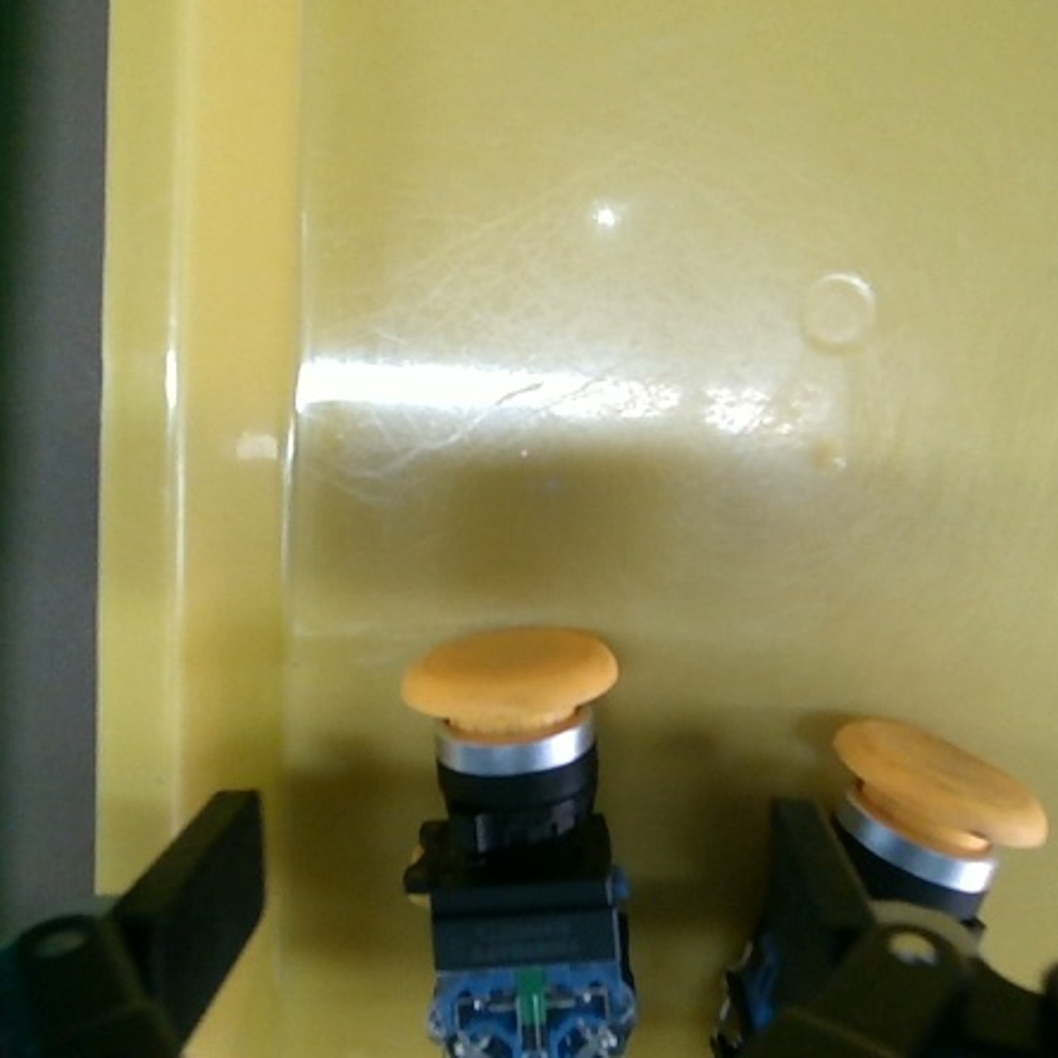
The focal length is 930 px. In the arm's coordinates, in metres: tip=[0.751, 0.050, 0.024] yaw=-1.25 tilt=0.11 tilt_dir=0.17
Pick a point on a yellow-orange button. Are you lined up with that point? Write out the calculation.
Yellow-orange button: pixel (513, 811)
Spot straight below the gripper: (524, 825)
Gap right in the image ≈ -0.002 m
Gap up in the image ≈ 0.004 m
Image right, in the arm's axes = (cos(yaw), sin(yaw)) = (cos(-1.25), sin(-1.25)) = (0.315, -0.949)
Image up, in the arm's axes = (-sin(yaw), cos(yaw)) = (0.949, 0.315)
Move = gap right · image right + gap up · image up = -0.002 · (0.315, -0.949) + 0.004 · (0.949, 0.315) = (0.003, 0.003) m
Goal = tip + move = (0.751, 0.050) + (0.003, 0.003) = (0.754, 0.053) m
Distance to move = √(0.003² + 0.003²) = 0.004 m
Lined up (within 0.02 m)? 0.004 < 0.02, so yes
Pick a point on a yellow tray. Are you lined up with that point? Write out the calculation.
Yellow tray: pixel (770, 275)
Spot straight below the gripper: (524, 825)
Gap right in the image ≈ 0.051 m
Gap up in the image ≈ 0.102 m
Image right, in the arm's axes = (cos(yaw), sin(yaw)) = (cos(-1.25), sin(-1.25)) = (0.315, -0.949)
Image up, in the arm's axes = (-sin(yaw), cos(yaw)) = (0.949, 0.315)
Move = gap right · image right + gap up · image up = 0.051 · (0.315, -0.949) + 0.102 · (0.949, 0.315) = (0.113, -0.016) m
Goal = tip + move = (0.751, 0.050) + (0.113, -0.016) = (0.864, 0.034) m
Distance to move = √(0.113² + (-0.016)²) = 0.114 m
Lined up (within 0.02 m)? 0.114 ≥ 0.02, so no
